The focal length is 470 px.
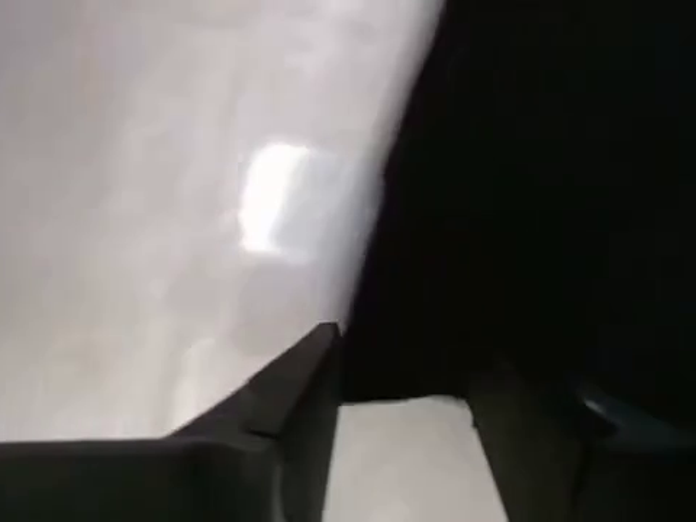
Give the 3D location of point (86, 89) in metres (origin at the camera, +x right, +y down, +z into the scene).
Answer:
(-0.098, -0.064, 0.178)

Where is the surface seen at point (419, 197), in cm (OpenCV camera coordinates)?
(2.5, -2.2, 16.6)

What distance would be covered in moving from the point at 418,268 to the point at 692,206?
0.321ft

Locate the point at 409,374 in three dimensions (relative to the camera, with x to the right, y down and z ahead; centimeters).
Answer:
(2.2, 4.1, 16.6)

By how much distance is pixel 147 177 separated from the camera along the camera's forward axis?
0.584 feet

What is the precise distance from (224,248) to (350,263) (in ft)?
0.16

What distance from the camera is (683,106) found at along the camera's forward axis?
0.16 meters

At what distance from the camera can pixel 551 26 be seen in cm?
16.2

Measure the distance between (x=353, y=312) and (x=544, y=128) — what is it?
0.307 feet

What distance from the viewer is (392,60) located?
17.4cm

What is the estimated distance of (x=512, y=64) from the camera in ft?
0.53

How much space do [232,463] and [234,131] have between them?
0.502 ft

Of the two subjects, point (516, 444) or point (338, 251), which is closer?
point (516, 444)

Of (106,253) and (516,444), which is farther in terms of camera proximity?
(106,253)

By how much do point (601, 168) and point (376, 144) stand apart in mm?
80

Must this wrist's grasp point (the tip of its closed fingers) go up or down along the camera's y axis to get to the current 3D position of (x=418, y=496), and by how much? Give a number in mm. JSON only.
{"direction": "down", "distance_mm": 70}

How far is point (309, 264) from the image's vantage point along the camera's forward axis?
17.7 centimetres

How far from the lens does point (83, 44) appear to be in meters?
0.18

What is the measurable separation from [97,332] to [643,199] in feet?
0.67

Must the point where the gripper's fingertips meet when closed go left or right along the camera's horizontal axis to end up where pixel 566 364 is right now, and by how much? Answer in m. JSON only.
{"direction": "right", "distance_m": 0.064}

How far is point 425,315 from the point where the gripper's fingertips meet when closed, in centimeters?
5.9

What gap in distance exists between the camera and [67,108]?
17.8 centimetres

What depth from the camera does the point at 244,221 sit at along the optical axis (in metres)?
0.18

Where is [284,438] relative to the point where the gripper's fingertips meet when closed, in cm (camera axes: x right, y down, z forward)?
(-2.0, 0.2, -5.0)

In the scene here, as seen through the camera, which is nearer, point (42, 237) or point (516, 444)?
point (516, 444)
